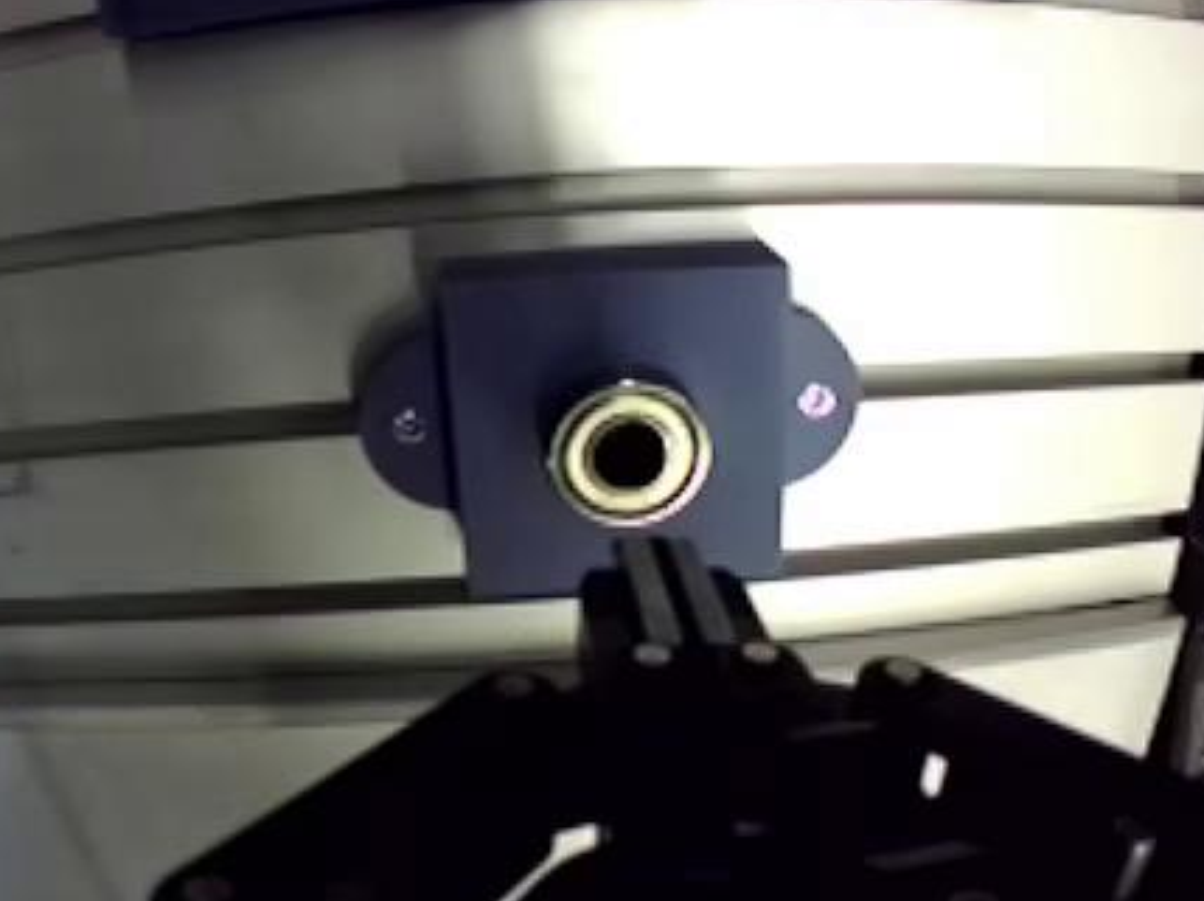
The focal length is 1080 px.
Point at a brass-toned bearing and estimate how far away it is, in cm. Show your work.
Pixel: (630, 411)
Opposite edges: (578, 507), (685, 400)
Span in pixels = √((685 − 578)² + (507 − 400)²) = 151 px
Physical span ≈ 3.3 cm
Depth = focal length × physical span / span in pixels = 1080 × 3.3 / 151 = 23.6 cm
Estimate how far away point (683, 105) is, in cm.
22.7
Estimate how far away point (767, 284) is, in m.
0.220
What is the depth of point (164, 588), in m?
0.279
